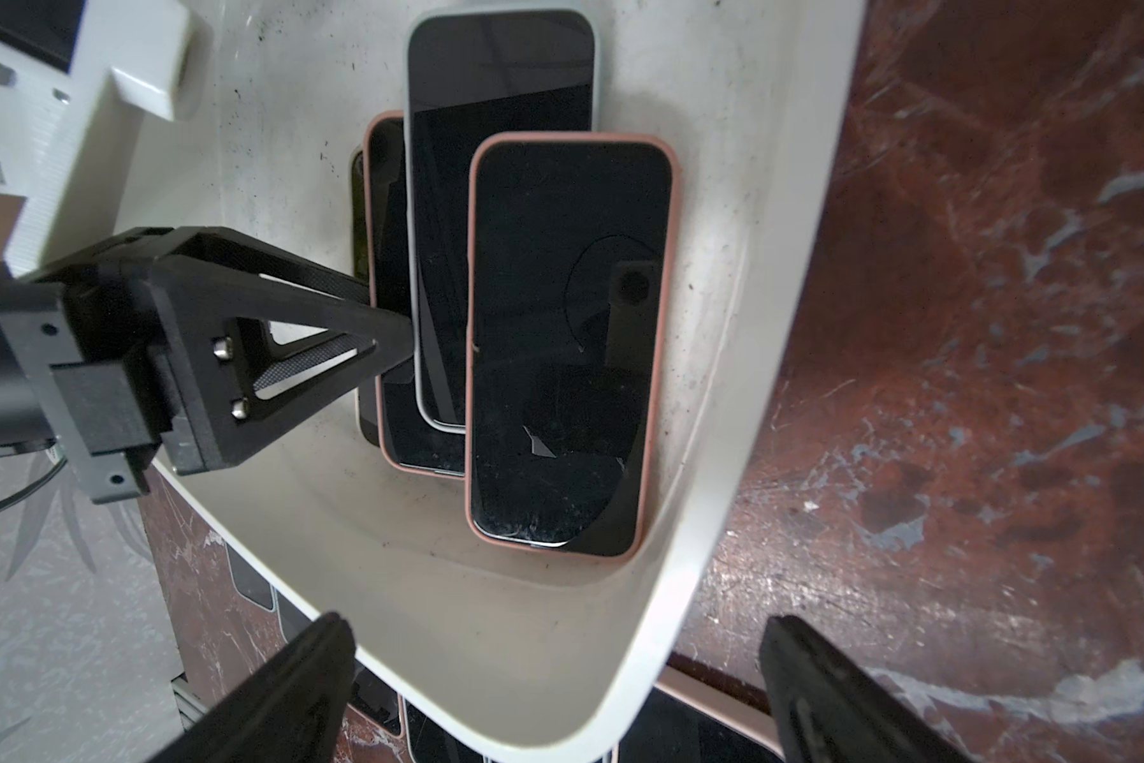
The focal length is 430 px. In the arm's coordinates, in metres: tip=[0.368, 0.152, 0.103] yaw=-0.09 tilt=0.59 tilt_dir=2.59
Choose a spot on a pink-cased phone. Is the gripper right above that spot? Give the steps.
Pink-cased phone: pixel (551, 136)
Going straight down, the gripper lands at: (677, 478)
Error right in the picture ~ -0.043 m
Error up in the picture ~ 0.116 m
Picture right, in the arm's axes = (cos(yaw), sin(yaw)) = (cos(-0.09), sin(-0.09)) = (0.996, -0.090)
Picture up, in the arm's axes = (-sin(yaw), cos(yaw)) = (0.090, 0.996)
Move = error right * picture right + error up * picture up = -0.043 * (0.996, -0.090) + 0.116 * (0.090, 0.996) = (-0.032, 0.119) m
New position = tip + move = (0.368, 0.152) + (-0.032, 0.119) = (0.336, 0.271) m
Distance to move = sqrt((-0.032)**2 + 0.119**2) = 0.123 m
Lined up (within 0.02 m)? 0.123 >= 0.02, so no
